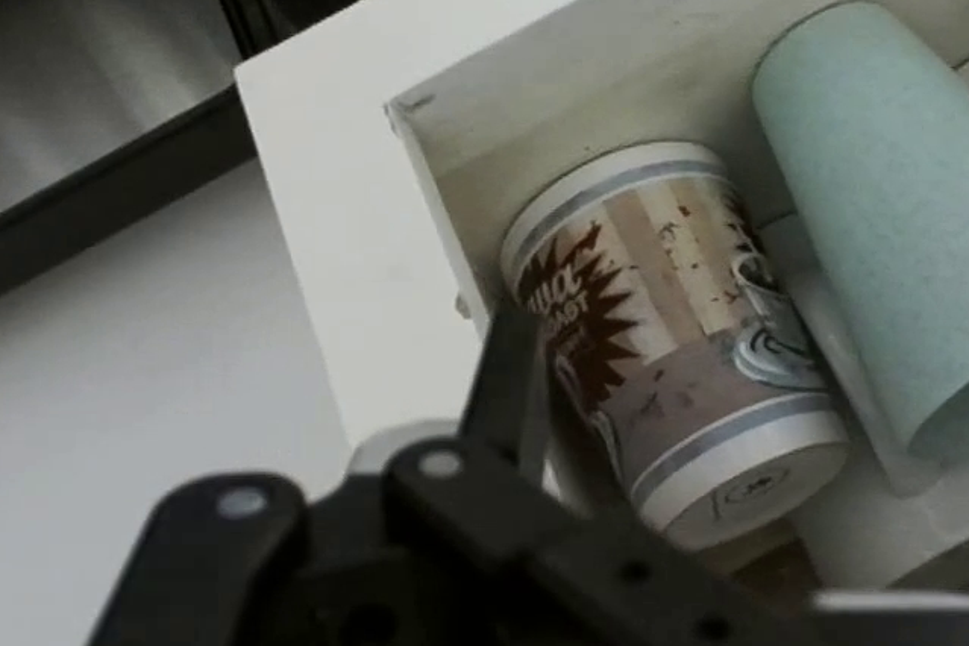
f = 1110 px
Prompt: Sweeping a sheet leftward across the whole view, which ends up covered last: the printed mug or the pale cup?
Response: the printed mug

Prompt: If you had to point to where the printed mug isn't, would you point left or right of centre?
Response: left

Prompt: Assuming x increases rightward, does the pale cup have a larger x-coordinate than the image's centre pixel?
Response: yes

